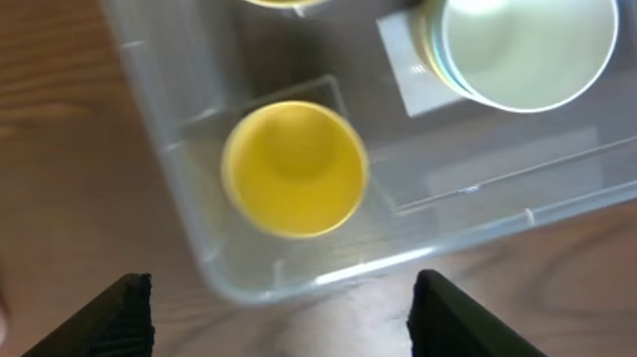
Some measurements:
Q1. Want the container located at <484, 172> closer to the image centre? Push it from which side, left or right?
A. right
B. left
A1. A

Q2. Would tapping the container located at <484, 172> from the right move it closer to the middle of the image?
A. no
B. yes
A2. B

